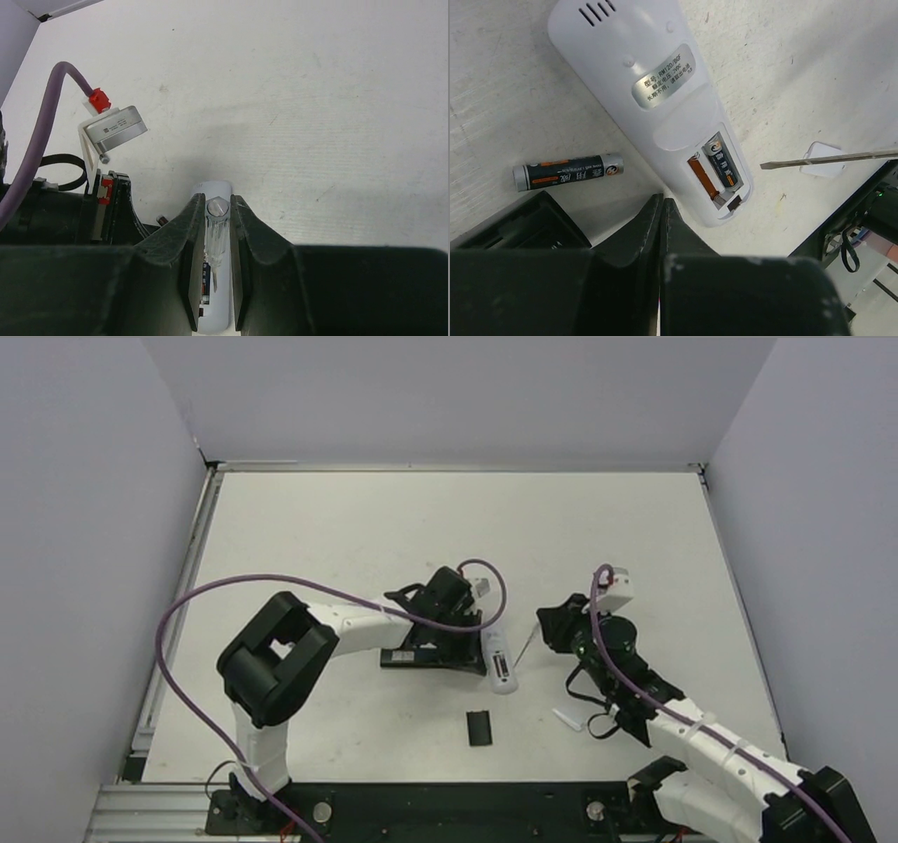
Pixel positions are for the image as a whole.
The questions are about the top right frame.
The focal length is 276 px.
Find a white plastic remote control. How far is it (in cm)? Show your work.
Position in the image: (653, 91)
Edge pixels: (621, 128), (703, 63)
Size in pixels = √((703 - 621)² + (128 - 63)²) = 105 px
True size ≈ 4.0 cm
Distance from the camera = focal length × true size / size in pixels = 276 × 4.0 / 105 = 10.5 cm
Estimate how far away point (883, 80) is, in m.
0.243
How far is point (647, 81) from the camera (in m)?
0.095
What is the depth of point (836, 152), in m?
0.246
